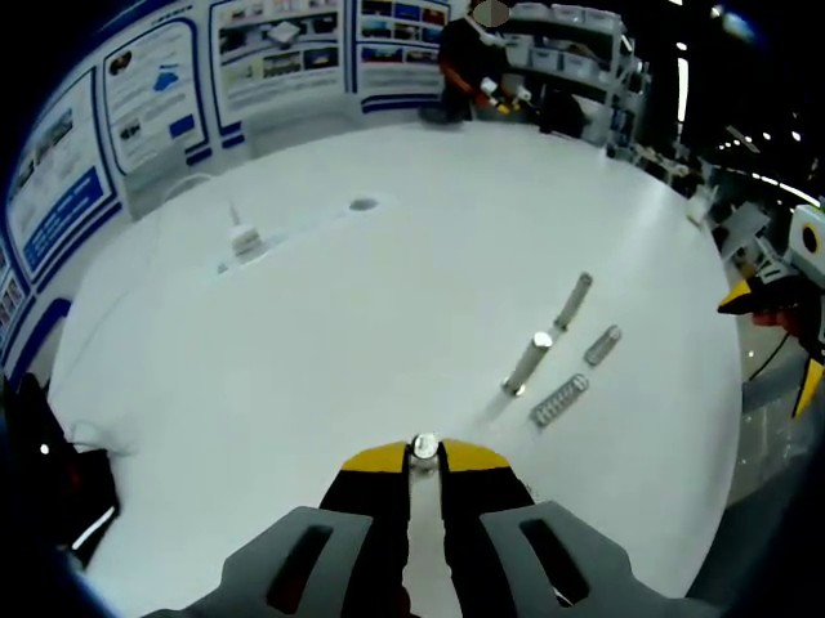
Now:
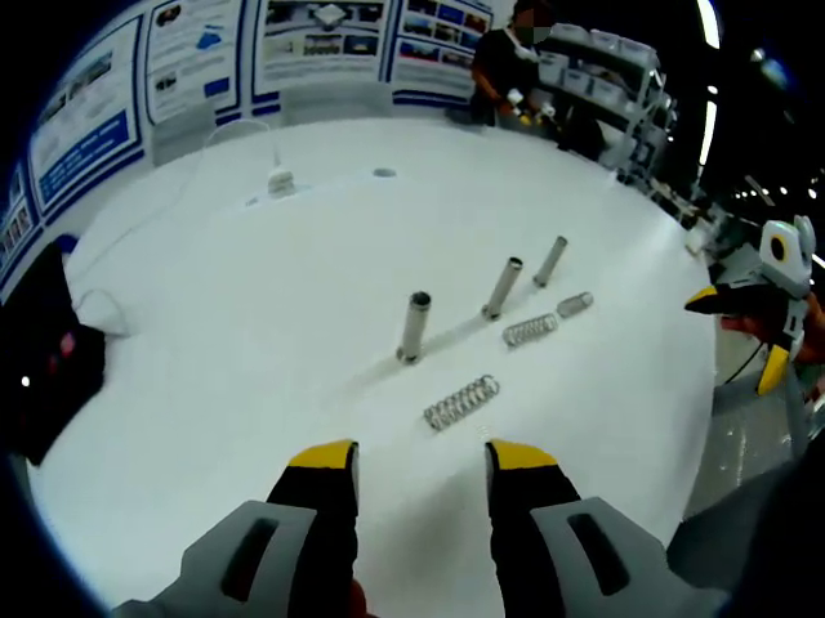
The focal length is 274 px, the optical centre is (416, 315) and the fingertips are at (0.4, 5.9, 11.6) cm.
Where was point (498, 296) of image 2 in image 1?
[522, 373]
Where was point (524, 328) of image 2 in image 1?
[552, 403]
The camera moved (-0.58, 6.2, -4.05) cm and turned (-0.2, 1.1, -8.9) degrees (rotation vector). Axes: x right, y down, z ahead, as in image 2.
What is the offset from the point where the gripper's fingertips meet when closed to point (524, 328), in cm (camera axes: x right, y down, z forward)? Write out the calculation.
Match in image 1: (552, 403)
Lens distortion: too large to triangulate
Depth ≈ 20.9 cm
Right of the camera ≈ 8.6 cm
Down from the camera ≈ 1.1 cm
Offset = (right, down, depth) − fingertips = (8.6, 1.1, 20.9) − (0.4, 5.9, 11.6) = (8.2, -4.8, 9.3) cm
Would closing now pinch that exact spot? no
